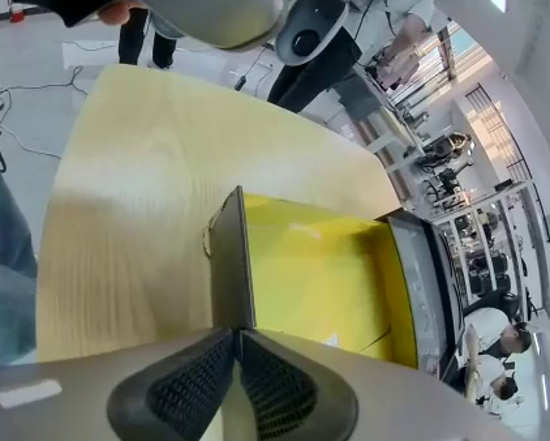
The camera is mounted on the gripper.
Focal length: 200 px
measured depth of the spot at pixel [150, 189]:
588 millimeters
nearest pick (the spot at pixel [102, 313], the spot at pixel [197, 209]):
the spot at pixel [102, 313]
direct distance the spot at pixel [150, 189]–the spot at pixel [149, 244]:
196 millimeters
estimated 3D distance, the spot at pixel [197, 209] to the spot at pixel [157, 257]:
221 millimeters
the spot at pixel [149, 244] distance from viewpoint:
530 millimeters
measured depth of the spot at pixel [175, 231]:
590 millimeters
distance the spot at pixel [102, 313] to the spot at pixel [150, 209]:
359 millimeters
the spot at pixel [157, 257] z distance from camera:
530 millimeters
